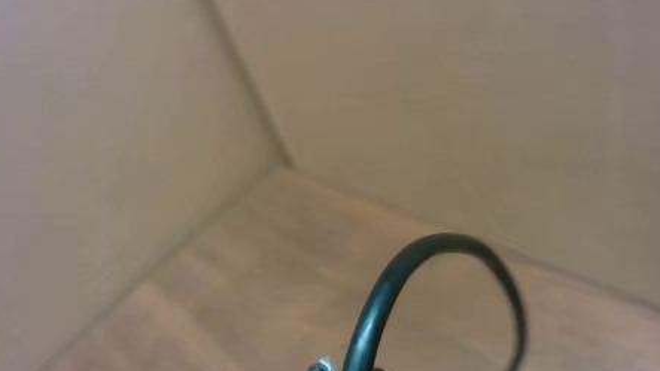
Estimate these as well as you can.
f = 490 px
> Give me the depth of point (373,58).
662 millimeters.
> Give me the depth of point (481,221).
719 millimeters.
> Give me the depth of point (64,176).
859 millimeters.
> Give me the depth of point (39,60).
797 millimeters.
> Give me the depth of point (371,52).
657 millimeters.
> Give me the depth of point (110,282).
952 millimeters.
